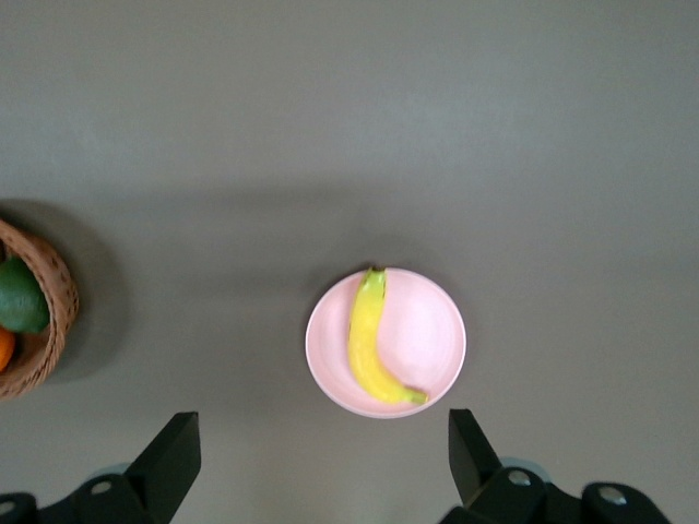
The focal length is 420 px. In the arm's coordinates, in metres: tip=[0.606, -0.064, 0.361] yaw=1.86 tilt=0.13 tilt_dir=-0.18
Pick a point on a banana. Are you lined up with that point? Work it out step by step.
Banana: at (369, 371)
Spot straight below the gripper: (357, 244)
Gap right in the image ~ 0.015 m
Gap up in the image ~ -0.153 m
Image right, in the arm's axes = (cos(yaw), sin(yaw)) = (cos(1.86), sin(1.86)) = (-0.285, 0.958)
Image up, in the arm's axes = (-sin(yaw), cos(yaw)) = (-0.958, -0.285)
Move = gap right * image right + gap up * image up = 0.015 * (-0.285, 0.958) + (-0.153) * (-0.958, -0.285) = (0.142, 0.058) m
Target = tip + move = (0.606, -0.064) + (0.142, 0.058) = (0.748, -0.006) m
Length of the move = sqrt(0.142**2 + 0.058**2) = 0.153 m
Lined up (within 0.02 m)? 0.153 >= 0.02, so no
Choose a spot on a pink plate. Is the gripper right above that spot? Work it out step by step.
Pink plate: at (421, 341)
Spot straight below the gripper: (357, 244)
Gap right in the image ~ 0.079 m
Gap up in the image ~ -0.123 m
Image right, in the arm's axes = (cos(yaw), sin(yaw)) = (cos(1.86), sin(1.86)) = (-0.285, 0.958)
Image up, in the arm's axes = (-sin(yaw), cos(yaw)) = (-0.958, -0.285)
Move = gap right * image right + gap up * image up = 0.079 * (-0.285, 0.958) + (-0.123) * (-0.958, -0.285) = (0.095, 0.111) m
Target = tip + move = (0.606, -0.064) + (0.095, 0.111) = (0.701, 0.047) m
Length of the move = sqrt(0.095**2 + 0.111**2) = 0.146 m
Lined up (within 0.02 m)? 0.146 >= 0.02, so no
